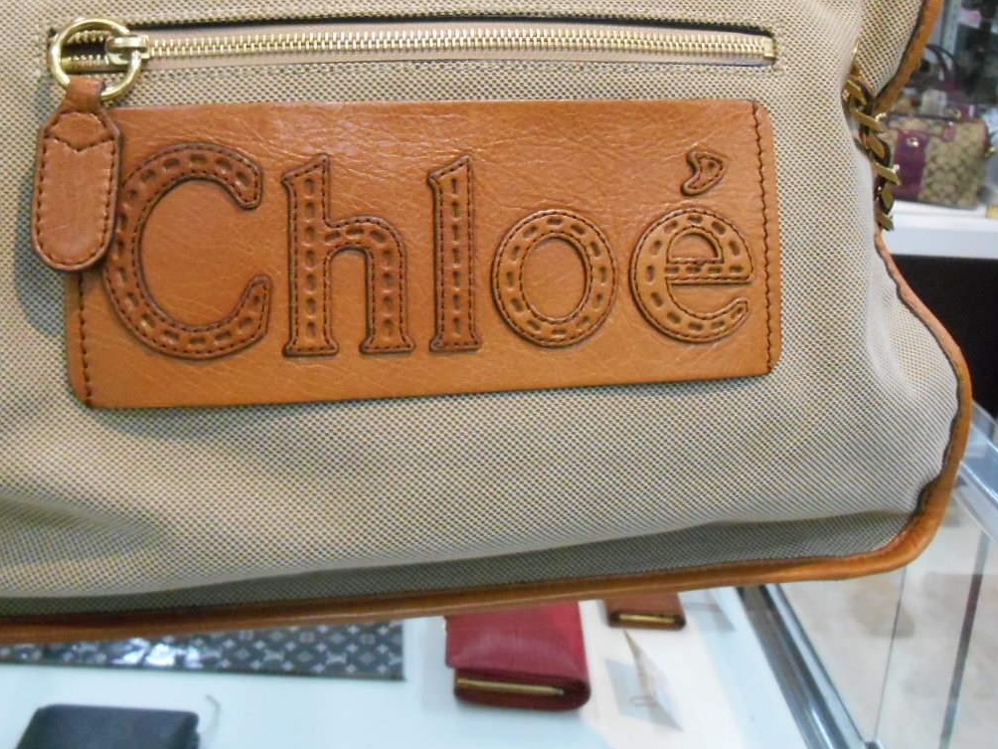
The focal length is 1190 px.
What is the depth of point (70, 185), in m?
0.367
